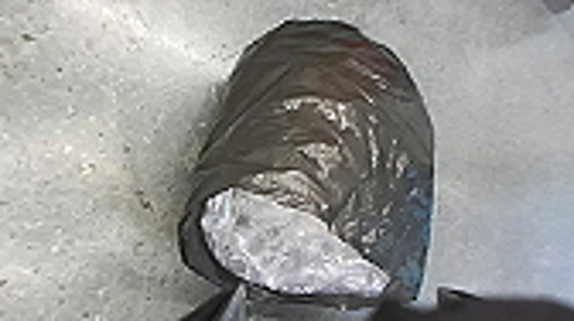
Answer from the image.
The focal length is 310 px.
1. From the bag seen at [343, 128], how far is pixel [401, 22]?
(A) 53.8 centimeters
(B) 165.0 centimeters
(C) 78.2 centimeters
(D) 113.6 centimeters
A
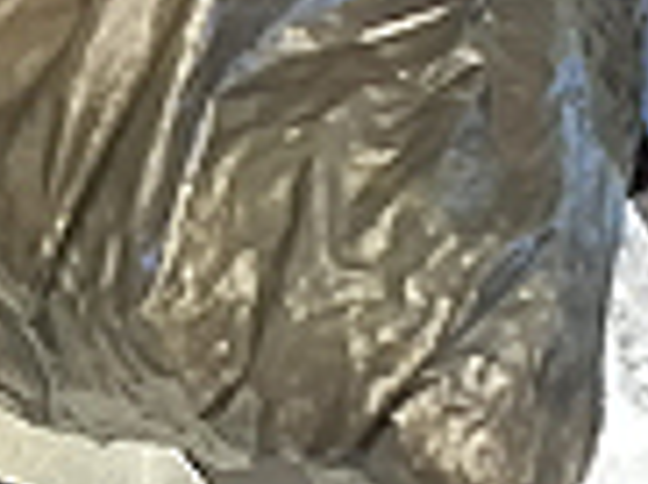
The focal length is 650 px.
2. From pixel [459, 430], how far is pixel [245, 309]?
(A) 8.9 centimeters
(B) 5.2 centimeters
B
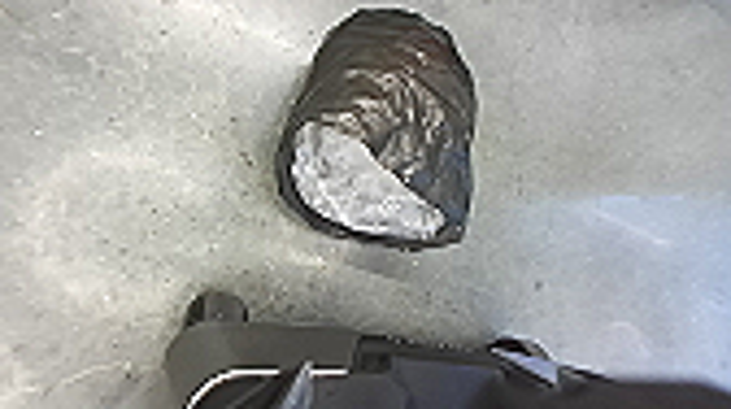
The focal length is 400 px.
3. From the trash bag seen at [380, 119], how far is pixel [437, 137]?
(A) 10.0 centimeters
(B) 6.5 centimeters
A
